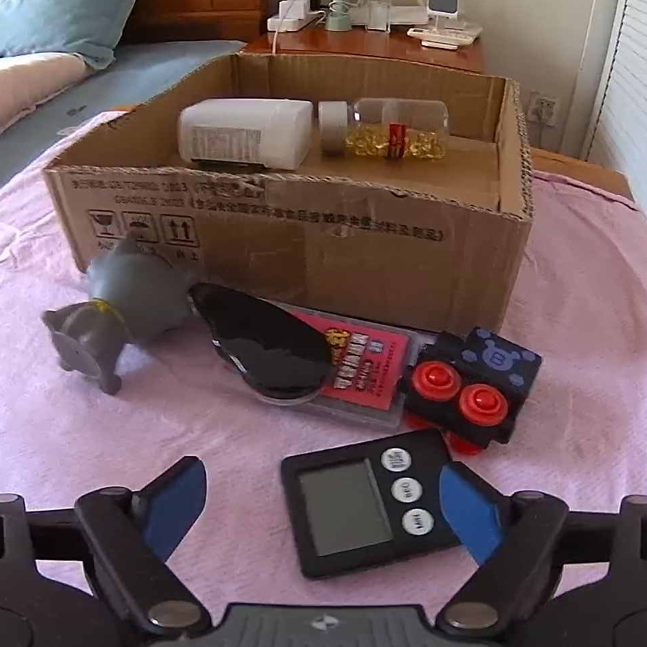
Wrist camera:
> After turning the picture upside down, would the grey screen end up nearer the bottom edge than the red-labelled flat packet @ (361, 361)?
no
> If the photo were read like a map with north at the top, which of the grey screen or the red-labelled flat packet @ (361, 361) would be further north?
the red-labelled flat packet
